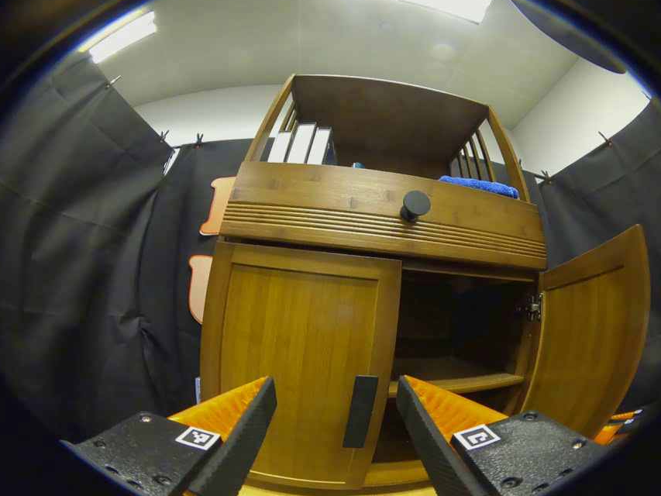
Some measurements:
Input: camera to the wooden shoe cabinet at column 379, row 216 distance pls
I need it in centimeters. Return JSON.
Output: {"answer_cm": 36.1}
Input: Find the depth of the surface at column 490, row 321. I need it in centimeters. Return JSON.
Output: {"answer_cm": 46.1}
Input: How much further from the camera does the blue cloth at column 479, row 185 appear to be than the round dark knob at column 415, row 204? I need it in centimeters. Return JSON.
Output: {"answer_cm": 8.8}
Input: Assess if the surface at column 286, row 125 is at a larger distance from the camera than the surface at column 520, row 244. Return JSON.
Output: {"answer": true}
